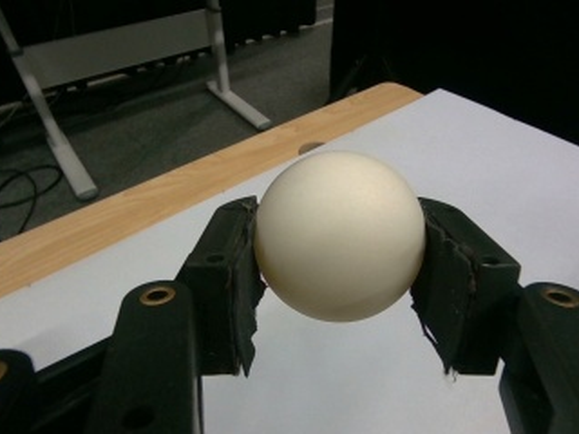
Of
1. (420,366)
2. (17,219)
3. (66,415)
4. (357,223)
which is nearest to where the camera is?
(66,415)

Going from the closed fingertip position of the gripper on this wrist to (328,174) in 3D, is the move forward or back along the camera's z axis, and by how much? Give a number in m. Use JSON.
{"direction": "back", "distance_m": 0.025}

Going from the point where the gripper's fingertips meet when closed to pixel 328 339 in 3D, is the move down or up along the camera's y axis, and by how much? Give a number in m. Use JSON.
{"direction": "down", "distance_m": 0.088}

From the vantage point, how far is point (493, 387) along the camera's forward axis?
27.7cm

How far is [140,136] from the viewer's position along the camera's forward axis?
1.646m

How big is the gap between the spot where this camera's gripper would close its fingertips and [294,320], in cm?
21.8

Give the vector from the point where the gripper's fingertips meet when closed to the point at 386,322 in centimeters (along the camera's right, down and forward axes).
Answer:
(6.6, 7.8, 20.2)

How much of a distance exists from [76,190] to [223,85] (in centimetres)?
80.8

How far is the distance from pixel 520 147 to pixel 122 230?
1.610 feet

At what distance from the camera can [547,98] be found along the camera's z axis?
0.860m

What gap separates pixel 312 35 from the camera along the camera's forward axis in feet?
8.097

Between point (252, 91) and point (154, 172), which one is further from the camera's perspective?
point (252, 91)

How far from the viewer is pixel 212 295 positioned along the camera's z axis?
75 millimetres

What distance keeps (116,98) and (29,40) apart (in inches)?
19.06

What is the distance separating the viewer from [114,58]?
5.005ft

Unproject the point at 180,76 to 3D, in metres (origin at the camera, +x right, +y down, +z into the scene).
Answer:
(-0.564, -0.724, 2.036)

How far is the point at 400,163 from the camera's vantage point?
47.1 centimetres

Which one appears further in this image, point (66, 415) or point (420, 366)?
point (420, 366)

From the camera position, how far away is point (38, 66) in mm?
1384

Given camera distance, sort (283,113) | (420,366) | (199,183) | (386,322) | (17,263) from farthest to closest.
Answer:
1. (283,113)
2. (199,183)
3. (17,263)
4. (386,322)
5. (420,366)

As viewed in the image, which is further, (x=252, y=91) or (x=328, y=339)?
(x=252, y=91)

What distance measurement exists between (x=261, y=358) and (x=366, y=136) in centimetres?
32.8

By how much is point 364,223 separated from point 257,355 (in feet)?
0.787

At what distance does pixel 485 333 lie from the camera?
75 mm

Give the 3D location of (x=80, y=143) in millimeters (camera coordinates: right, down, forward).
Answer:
(-845, -297, 1604)

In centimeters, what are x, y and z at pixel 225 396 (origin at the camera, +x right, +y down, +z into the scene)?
(-4.5, 12.6, 27.4)
